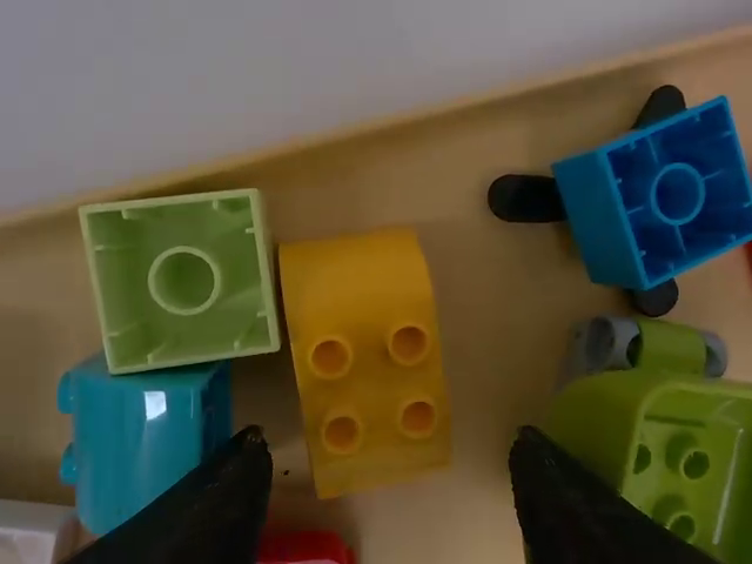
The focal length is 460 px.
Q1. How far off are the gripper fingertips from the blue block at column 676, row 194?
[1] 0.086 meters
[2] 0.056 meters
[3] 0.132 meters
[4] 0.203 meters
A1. 1

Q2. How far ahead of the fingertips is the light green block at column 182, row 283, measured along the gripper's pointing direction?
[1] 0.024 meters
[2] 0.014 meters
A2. 2

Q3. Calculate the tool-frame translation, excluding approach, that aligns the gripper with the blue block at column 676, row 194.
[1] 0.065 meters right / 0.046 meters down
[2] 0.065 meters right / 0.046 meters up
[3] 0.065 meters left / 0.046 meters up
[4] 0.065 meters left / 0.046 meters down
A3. 2

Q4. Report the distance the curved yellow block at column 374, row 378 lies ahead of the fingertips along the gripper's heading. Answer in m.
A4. 0.010 meters.

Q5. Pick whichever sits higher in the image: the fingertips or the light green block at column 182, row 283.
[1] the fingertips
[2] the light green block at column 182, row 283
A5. 2

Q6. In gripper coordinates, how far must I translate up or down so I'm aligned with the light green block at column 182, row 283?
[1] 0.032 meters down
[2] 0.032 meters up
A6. 2

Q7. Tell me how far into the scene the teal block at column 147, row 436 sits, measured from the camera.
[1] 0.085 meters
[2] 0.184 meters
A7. 1

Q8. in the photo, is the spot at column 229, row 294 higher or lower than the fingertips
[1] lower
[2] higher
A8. 2

